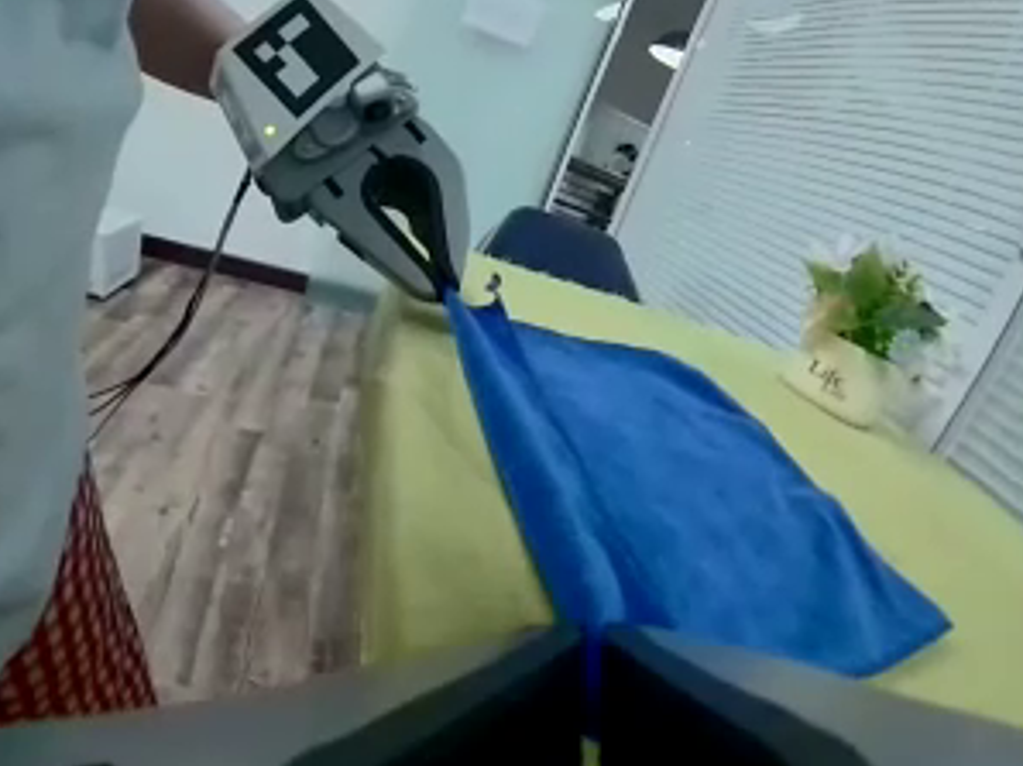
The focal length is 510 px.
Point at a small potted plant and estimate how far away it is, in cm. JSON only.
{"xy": [866, 300], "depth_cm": 49.7}
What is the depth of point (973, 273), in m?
0.571
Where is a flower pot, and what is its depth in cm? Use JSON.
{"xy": [829, 372], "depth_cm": 52.7}
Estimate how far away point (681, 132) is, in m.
1.282
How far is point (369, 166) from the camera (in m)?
0.297
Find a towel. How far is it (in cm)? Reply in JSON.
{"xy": [660, 510], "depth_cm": 22.2}
